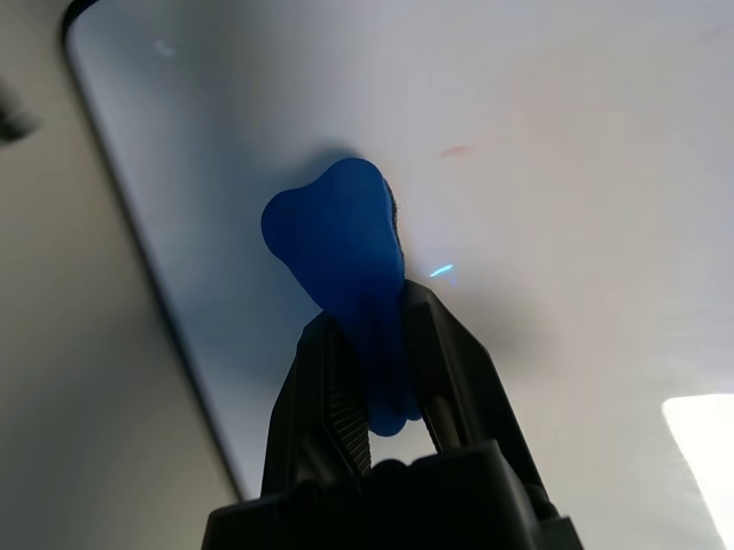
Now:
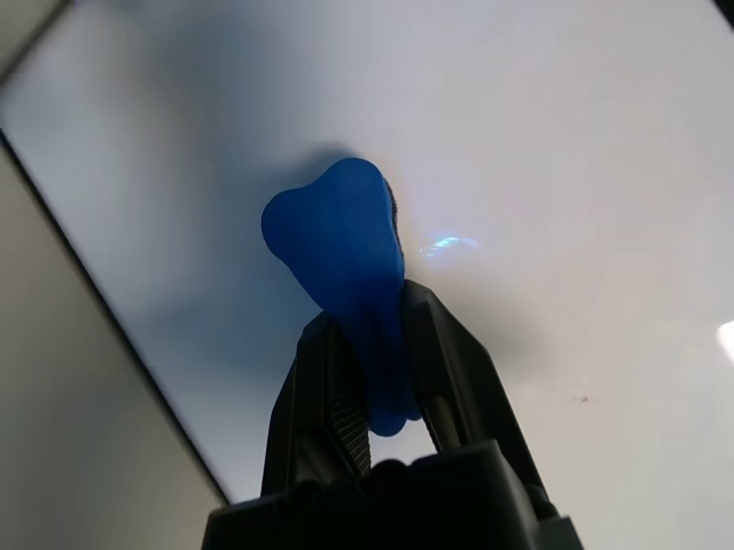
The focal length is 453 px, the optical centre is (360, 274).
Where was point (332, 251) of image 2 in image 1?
moved
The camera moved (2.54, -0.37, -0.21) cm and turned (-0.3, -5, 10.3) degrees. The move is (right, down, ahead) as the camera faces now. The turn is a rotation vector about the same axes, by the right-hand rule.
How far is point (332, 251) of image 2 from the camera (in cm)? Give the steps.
Match in image 1: it moved, so can't triangulate
Depth ~ 11.8 cm
